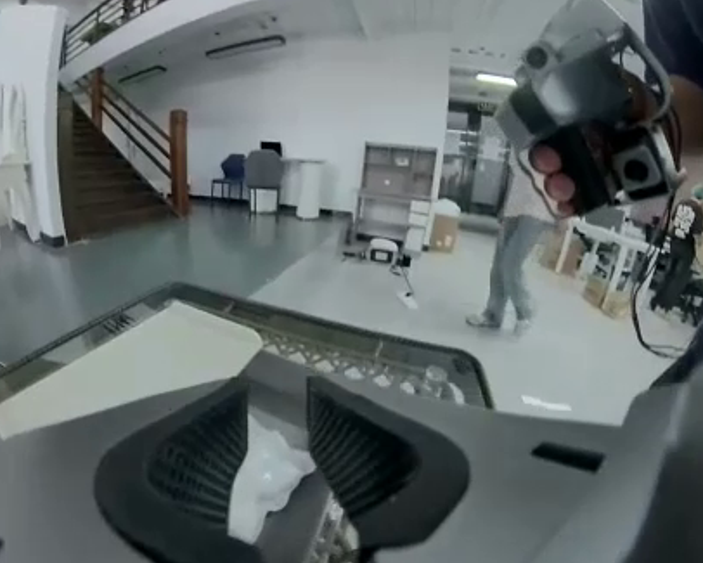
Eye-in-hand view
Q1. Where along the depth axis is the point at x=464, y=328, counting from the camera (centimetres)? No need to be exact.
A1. Estimated at 186 centimetres.

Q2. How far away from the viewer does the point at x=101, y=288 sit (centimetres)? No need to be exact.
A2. I'd say 92 centimetres.

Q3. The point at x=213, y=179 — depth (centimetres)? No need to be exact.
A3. Estimated at 296 centimetres.

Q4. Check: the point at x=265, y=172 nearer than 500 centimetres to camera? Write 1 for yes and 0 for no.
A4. 1

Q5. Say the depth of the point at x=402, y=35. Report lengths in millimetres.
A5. I'd estimate 2214 millimetres.

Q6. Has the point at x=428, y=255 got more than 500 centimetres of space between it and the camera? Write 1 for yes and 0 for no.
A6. 0

